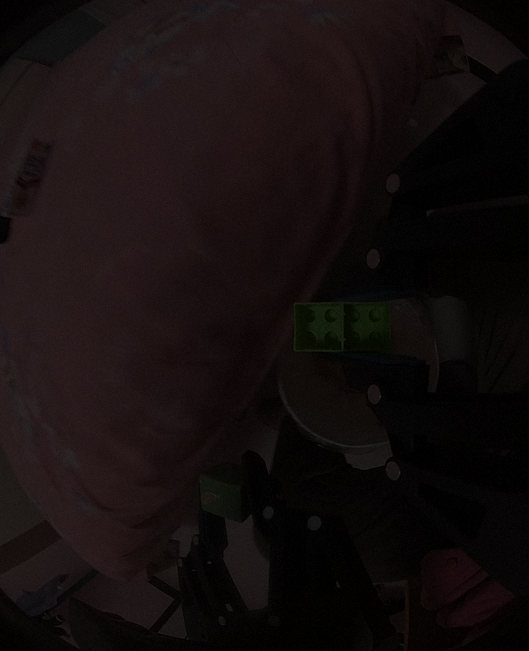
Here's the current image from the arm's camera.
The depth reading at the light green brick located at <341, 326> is 104 millimetres.
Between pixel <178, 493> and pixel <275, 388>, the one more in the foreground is pixel <178, 493>.
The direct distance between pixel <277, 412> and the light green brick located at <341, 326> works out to 571 millimetres.
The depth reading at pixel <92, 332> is 145 millimetres.
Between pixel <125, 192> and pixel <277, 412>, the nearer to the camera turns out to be pixel <125, 192>.
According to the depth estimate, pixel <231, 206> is 133 millimetres from the camera.
